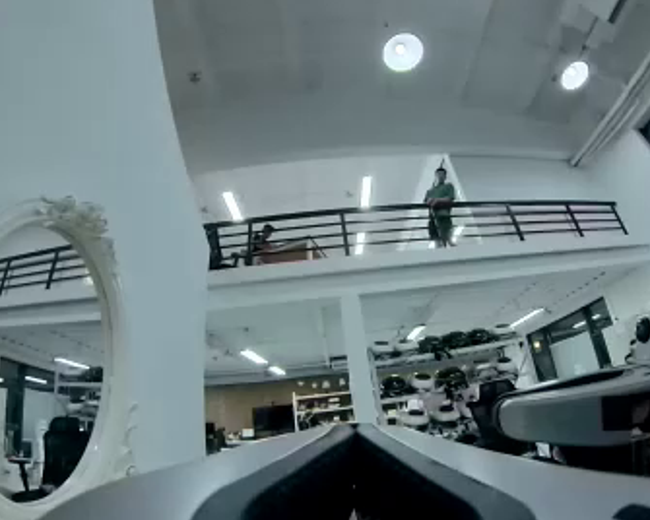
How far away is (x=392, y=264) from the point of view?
321.5 cm

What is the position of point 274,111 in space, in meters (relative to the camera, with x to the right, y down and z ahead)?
(-0.785, -2.261, 4.212)

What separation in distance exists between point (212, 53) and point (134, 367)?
431.7 cm

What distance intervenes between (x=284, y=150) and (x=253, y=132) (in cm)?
55.6

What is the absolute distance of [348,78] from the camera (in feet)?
12.603

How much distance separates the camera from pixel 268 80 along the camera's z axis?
12.679ft

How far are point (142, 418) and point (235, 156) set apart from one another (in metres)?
4.445

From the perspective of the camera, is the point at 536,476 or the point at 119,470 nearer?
the point at 536,476

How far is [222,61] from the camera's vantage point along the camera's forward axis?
11.814 ft

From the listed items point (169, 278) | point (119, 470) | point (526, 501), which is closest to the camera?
point (526, 501)

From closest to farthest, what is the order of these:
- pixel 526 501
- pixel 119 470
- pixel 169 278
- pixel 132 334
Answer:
1. pixel 526 501
2. pixel 119 470
3. pixel 132 334
4. pixel 169 278

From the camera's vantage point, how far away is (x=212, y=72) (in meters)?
3.713

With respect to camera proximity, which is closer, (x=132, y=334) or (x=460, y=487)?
(x=460, y=487)

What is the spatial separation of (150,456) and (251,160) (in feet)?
14.557

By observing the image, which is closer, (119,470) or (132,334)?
(119,470)

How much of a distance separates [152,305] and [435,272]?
2.996 m

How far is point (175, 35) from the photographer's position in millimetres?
3216

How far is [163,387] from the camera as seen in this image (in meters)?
0.867

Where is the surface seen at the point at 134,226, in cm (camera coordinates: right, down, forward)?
(-57.6, -10.8, 81.2)

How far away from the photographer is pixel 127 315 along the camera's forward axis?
0.729m

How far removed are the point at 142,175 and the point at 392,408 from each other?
9.926 ft

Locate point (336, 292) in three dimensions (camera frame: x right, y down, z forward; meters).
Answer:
(0.127, 0.356, 3.214)

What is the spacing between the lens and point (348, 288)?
126.79 inches
